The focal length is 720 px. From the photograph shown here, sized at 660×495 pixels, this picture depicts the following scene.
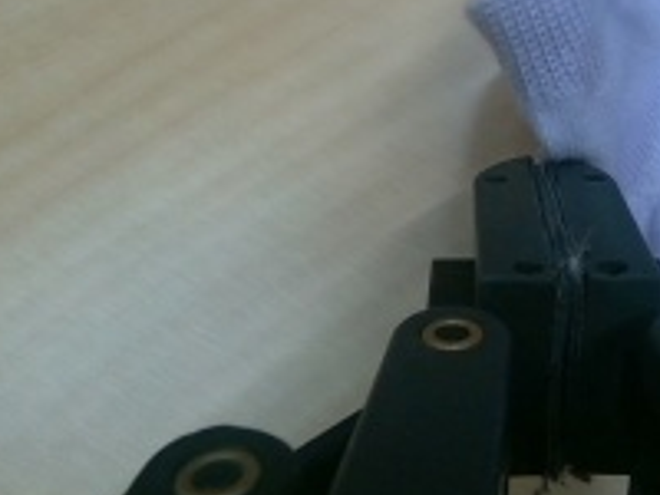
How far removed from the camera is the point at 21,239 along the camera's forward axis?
0.421ft

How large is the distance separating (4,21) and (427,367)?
4.64 inches

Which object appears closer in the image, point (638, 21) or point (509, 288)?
point (509, 288)

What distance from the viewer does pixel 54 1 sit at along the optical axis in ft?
0.48

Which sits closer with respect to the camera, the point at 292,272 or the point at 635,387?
the point at 635,387

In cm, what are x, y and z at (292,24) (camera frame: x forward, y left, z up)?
(13.5, 0.7, 4.2)

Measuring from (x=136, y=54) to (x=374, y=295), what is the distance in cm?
6.4

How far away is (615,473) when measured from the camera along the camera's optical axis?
0.07m

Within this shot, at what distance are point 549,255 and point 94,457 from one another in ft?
0.24

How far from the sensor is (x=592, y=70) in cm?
9.5

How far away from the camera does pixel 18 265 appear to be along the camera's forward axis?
0.416 ft

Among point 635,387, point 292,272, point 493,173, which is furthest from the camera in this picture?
point 292,272

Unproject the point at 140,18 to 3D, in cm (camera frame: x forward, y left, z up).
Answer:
(14.1, 3.5, 4.3)

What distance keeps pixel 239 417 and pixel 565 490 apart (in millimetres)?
48

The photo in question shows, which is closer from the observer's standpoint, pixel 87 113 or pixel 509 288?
pixel 509 288

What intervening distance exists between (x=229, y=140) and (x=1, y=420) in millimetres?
54

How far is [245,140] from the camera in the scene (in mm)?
128

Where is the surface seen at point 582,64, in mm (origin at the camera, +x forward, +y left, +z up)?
(94, -35, 25)

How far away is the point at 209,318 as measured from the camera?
11.8 cm

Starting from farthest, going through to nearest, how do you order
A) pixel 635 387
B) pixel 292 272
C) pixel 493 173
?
pixel 292 272 → pixel 493 173 → pixel 635 387

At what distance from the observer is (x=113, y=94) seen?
0.14m

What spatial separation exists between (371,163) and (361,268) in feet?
0.06

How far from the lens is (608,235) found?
78mm
